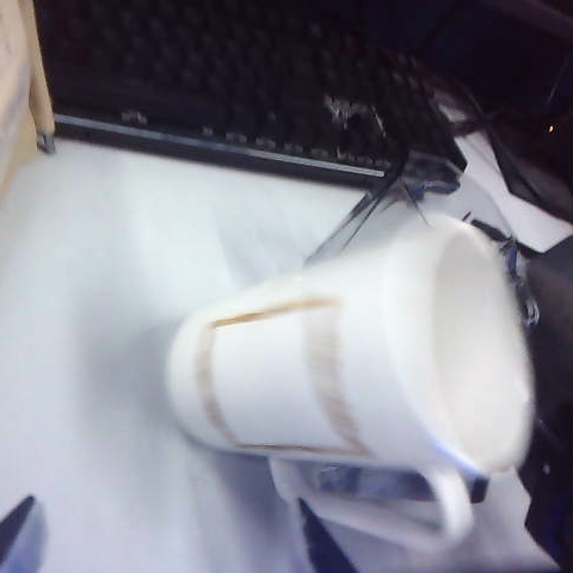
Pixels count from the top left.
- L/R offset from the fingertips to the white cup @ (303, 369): 3.4 cm to the right
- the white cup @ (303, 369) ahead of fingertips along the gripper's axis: 6.3 cm
